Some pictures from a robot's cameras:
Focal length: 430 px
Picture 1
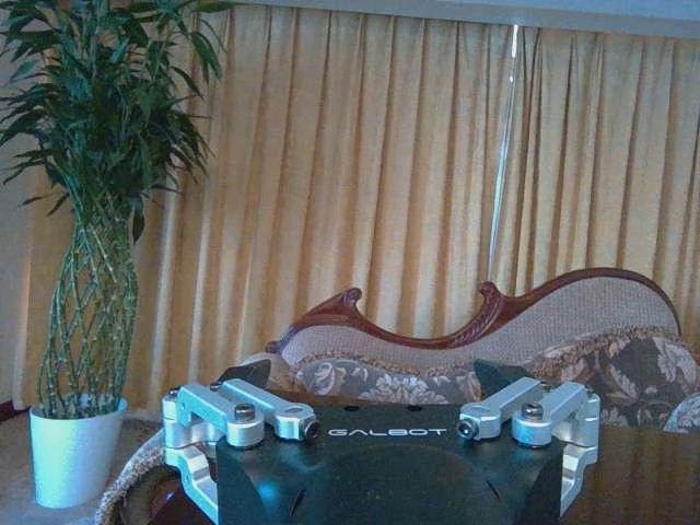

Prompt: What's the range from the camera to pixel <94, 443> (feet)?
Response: Pixel <94, 443> sits about 5.3 feet away.

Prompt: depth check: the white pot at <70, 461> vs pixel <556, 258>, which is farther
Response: My answer is pixel <556, 258>.

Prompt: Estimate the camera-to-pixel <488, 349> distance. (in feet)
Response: Its depth is about 5.7 feet.

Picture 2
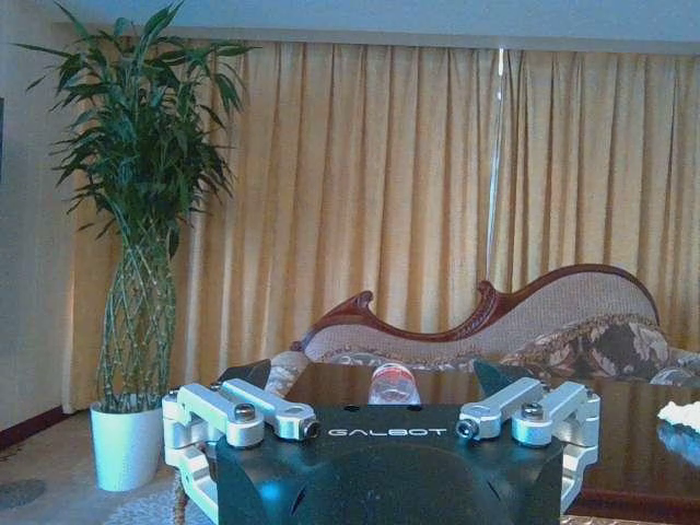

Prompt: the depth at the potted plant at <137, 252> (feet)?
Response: Roughly 6.2 feet.

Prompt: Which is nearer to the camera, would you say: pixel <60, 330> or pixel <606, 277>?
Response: It looks like pixel <606, 277> is nearer.

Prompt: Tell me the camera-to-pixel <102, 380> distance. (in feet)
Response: 6.0 feet.

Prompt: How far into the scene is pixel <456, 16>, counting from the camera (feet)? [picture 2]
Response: Close to 7.3 feet.

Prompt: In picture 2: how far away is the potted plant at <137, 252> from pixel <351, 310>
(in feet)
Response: That's roughly 3.3 feet.

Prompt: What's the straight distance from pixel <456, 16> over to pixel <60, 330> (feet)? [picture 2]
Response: Somewhere around 9.3 feet.

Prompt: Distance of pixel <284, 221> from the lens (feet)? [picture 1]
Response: The camera is 7.6 feet from pixel <284, 221>.

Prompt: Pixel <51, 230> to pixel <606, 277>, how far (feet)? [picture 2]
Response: Looks like 9.6 feet.

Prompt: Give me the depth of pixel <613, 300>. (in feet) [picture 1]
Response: Maybe 5.7 feet.

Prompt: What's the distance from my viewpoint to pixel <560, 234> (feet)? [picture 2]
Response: Looks like 8.4 feet.

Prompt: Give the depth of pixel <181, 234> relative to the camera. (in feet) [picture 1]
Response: Maybe 7.7 feet.

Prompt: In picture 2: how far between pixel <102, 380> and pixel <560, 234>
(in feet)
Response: Around 8.2 feet, point to point.

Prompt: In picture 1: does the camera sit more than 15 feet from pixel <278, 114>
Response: No

